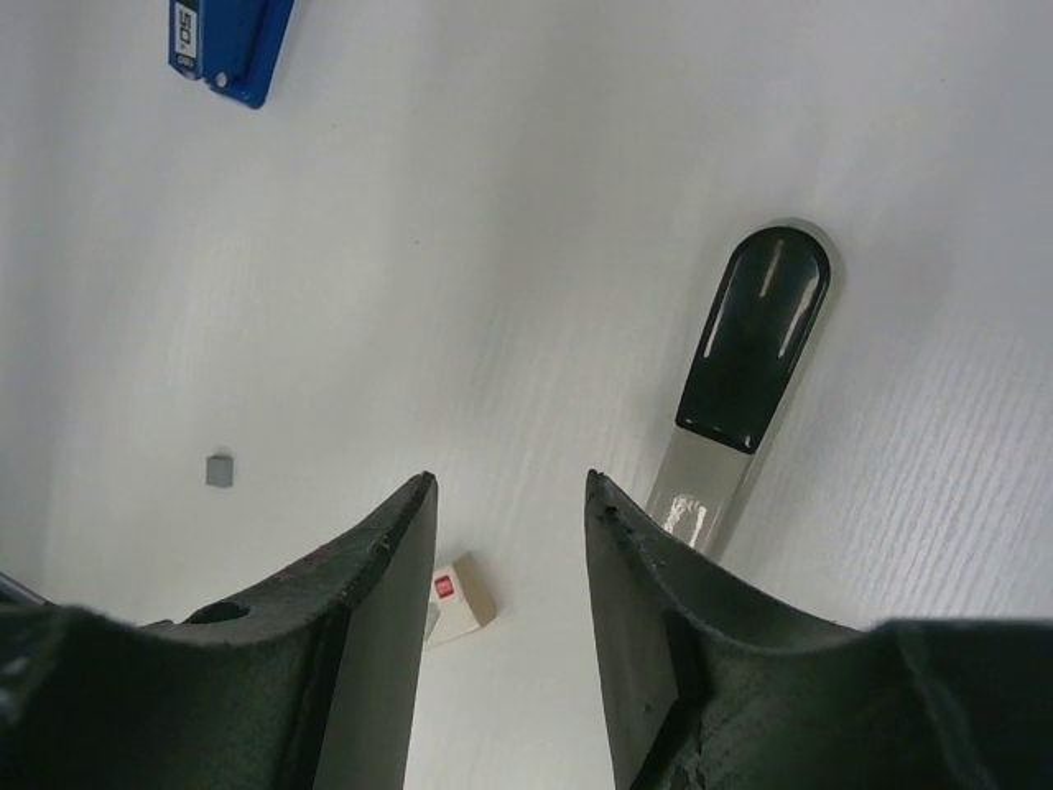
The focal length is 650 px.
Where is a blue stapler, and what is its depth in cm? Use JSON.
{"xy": [224, 41], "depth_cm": 28.5}
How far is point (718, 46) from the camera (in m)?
0.232
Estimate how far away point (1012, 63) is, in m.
0.201
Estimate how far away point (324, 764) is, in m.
0.066
